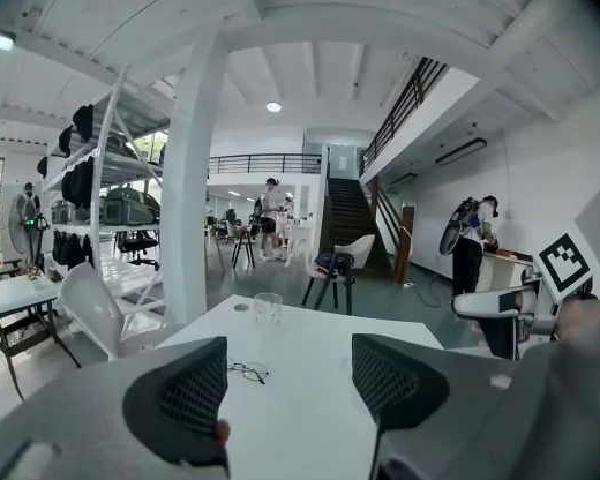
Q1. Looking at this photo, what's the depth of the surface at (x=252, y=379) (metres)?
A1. 0.296 metres

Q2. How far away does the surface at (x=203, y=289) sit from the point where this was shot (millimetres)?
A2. 1202 millimetres

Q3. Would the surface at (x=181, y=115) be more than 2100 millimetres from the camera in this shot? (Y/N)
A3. N

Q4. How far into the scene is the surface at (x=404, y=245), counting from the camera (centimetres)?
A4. 264.0 centimetres

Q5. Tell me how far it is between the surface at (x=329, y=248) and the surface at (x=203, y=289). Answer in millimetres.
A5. 1162 millimetres

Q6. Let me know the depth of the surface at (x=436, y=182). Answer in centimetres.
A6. 336.6 centimetres

